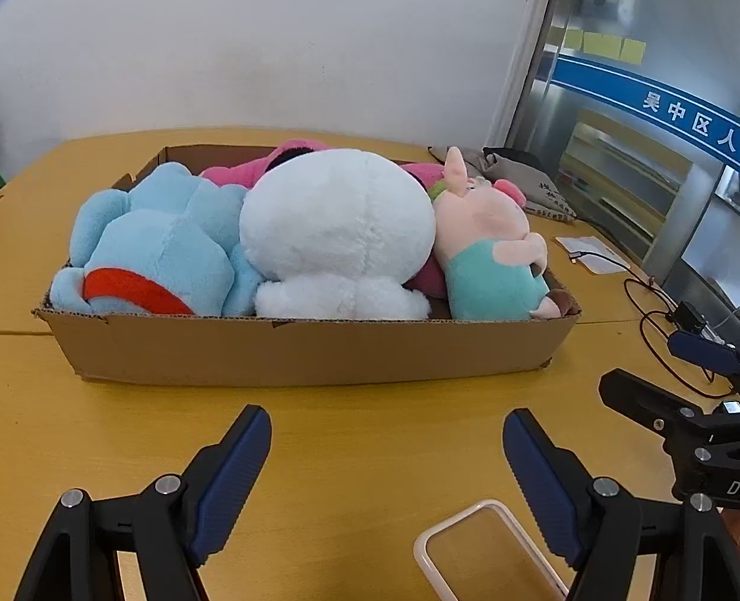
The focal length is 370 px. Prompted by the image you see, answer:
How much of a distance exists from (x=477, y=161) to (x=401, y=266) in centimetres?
62.2

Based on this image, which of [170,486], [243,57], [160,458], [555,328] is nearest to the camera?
[170,486]

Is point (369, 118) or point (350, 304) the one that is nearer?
point (350, 304)

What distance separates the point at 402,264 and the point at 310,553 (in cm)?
20.8

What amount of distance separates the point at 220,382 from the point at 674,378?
0.54 meters

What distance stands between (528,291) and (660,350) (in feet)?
1.12

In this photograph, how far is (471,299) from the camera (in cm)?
28.5

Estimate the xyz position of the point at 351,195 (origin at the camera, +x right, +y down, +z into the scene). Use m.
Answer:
(-0.013, -0.072, 0.246)

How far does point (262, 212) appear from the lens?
242mm

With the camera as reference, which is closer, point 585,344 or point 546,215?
point 585,344

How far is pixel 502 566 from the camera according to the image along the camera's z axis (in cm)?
18.0

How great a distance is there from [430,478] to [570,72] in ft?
3.45

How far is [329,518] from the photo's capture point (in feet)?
0.64

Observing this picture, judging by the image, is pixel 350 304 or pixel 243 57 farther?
pixel 243 57

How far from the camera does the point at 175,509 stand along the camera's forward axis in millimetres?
66

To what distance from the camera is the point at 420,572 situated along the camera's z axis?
173 millimetres

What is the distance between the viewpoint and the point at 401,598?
159mm

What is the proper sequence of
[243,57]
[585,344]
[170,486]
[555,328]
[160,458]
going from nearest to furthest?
[170,486] → [160,458] → [555,328] → [585,344] → [243,57]

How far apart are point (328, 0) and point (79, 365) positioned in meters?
0.83

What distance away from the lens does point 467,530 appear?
0.20 meters

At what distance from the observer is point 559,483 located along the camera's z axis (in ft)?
0.23

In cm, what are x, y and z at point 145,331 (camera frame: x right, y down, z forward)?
(-13.4, 1.8, 19.0)

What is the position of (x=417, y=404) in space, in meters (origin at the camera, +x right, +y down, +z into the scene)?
(0.037, 0.081, 0.278)
